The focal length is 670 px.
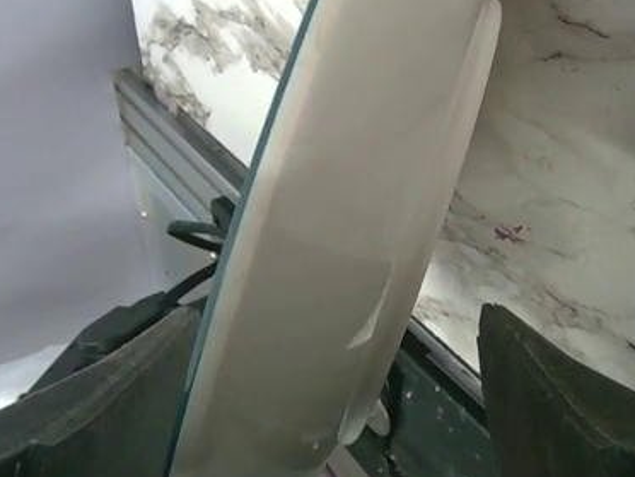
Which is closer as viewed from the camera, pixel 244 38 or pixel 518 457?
pixel 518 457

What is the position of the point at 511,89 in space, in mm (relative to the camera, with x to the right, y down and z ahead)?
(62, -48, 209)

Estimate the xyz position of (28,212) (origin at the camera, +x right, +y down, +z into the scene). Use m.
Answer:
(-0.253, -0.023, 0.607)

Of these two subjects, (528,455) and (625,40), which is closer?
(528,455)

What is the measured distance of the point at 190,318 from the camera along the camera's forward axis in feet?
0.449

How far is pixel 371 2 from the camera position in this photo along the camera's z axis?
0.288 feet

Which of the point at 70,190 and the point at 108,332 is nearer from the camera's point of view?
the point at 108,332

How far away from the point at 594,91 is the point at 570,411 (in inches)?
4.97

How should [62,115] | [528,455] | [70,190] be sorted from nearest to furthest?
1. [528,455]
2. [62,115]
3. [70,190]

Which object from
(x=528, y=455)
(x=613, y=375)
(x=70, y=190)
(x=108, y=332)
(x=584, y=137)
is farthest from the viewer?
(x=70, y=190)

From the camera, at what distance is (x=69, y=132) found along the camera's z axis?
590 mm

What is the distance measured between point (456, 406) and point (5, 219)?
0.453 meters

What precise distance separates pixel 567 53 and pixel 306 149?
0.430ft

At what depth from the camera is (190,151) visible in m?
0.495

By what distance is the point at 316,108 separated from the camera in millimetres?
85

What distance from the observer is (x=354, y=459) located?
0.427 m

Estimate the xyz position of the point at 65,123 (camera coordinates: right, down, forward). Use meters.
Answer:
(-0.213, -0.097, 0.584)

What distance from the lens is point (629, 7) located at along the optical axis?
16.5cm

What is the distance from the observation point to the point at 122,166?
63.5cm

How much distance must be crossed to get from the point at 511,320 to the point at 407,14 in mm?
63

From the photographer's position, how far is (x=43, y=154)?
23.12 inches

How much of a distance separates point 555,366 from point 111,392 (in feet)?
0.215
